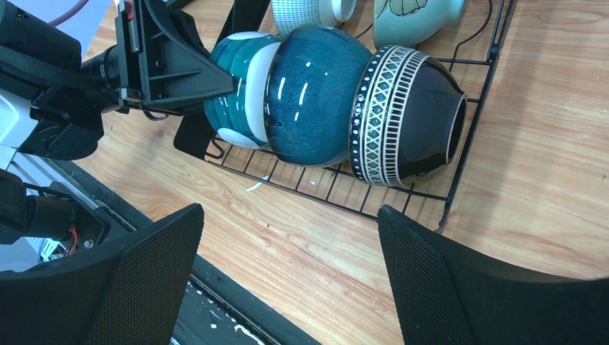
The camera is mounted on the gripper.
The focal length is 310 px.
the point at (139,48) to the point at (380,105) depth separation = 6.4 cm.
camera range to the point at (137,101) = 26.8 cm.
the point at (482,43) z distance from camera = 29.5 cm.
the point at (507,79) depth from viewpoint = 27.8 cm.
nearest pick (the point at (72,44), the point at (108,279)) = The point at (108,279).
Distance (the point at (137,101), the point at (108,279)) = 22.9 cm.
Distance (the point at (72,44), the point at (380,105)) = 29.0 cm.
